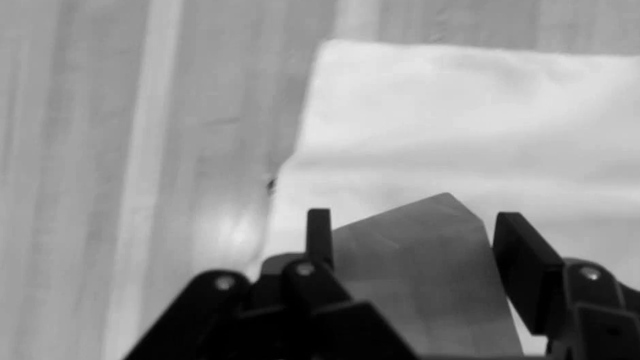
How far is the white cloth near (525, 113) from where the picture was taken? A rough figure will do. Looks like 25 centimetres.
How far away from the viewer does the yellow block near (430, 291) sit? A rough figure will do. I'd say 15 centimetres.
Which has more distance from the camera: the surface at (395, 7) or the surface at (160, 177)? The surface at (160, 177).
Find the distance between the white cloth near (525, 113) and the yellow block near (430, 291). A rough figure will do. About 14 centimetres apart.
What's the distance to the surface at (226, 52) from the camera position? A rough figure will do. It's roughly 32 centimetres from the lens.
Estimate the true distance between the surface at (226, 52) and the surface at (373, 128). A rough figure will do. Looks like 11 centimetres.
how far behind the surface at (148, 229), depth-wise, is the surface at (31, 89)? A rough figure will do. 5 centimetres behind.
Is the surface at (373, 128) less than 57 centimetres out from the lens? Yes.
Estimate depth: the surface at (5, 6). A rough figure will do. 40 centimetres from the camera.
